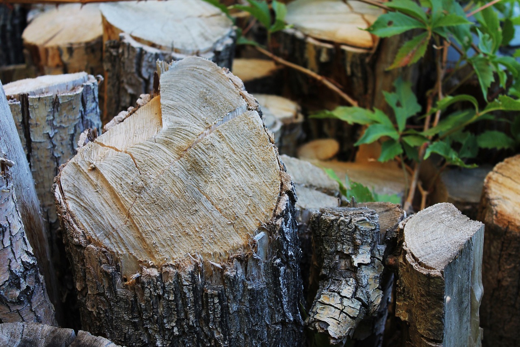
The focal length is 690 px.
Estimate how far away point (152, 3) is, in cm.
113.7
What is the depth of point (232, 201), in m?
0.67
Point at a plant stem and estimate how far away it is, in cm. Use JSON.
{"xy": [308, 74], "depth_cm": 123.1}
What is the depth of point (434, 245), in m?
0.69
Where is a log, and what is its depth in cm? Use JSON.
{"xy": [345, 272], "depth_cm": 71.5}
